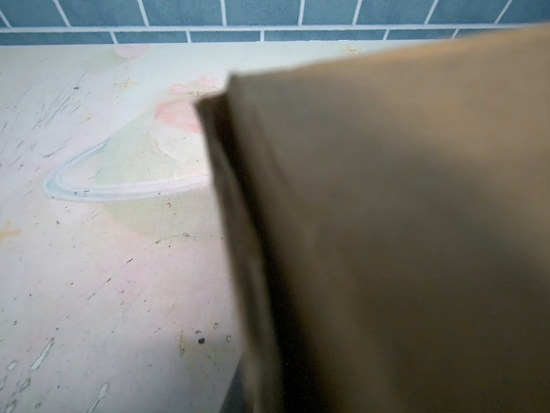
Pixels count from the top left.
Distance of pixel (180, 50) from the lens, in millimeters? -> 370
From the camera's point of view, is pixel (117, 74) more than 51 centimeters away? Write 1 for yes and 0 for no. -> 0
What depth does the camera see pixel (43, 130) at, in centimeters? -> 24.5
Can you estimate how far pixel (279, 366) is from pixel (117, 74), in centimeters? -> 38.7
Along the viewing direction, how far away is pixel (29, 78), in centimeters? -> 30.5
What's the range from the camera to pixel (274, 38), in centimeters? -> 42.8
